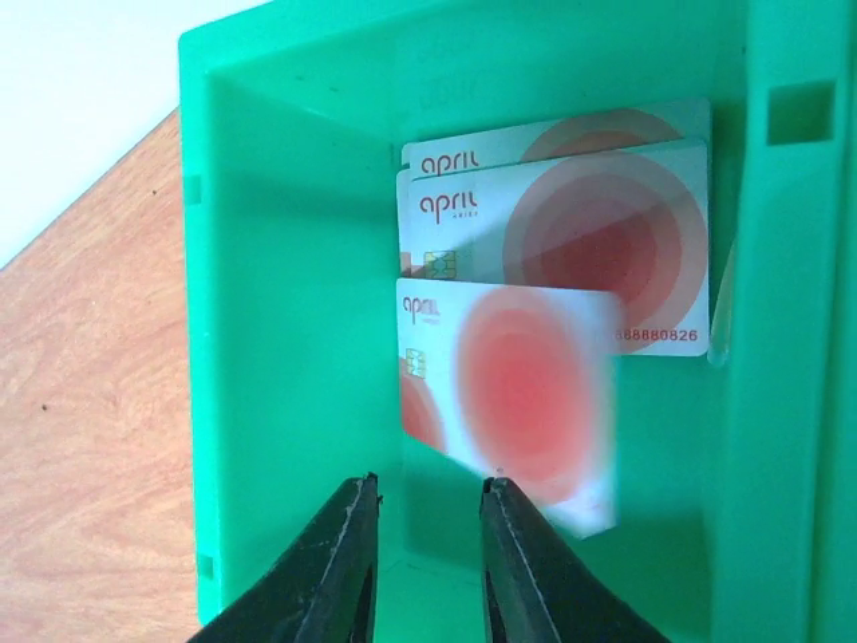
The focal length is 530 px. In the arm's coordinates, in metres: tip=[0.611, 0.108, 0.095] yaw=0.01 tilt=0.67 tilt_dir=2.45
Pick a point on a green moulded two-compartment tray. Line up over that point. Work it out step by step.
Green moulded two-compartment tray: at (287, 268)
Spot straight below the gripper: (543, 429)
Offset right in the image ≈ -0.053 m
Offset up in the image ≈ 0.045 m
Image right, in the arm's axes = (cos(yaw), sin(yaw)) = (cos(0.01), sin(0.01)) = (1.000, 0.010)
Image up, in the arm's axes = (-sin(yaw), cos(yaw)) = (-0.010, 1.000)
Move = offset right × image right + offset up × image up = -0.053 × (1.000, 0.010) + 0.045 × (-0.010, 1.000) = (-0.053, 0.044) m
Goal = tip + move = (0.611, 0.108) + (-0.053, 0.044) = (0.558, 0.152) m
Length of the move = √((-0.053)² + 0.044²) = 0.069 m
Already lined up (within 0.02 m)? 0.069 ≥ 0.02, so no
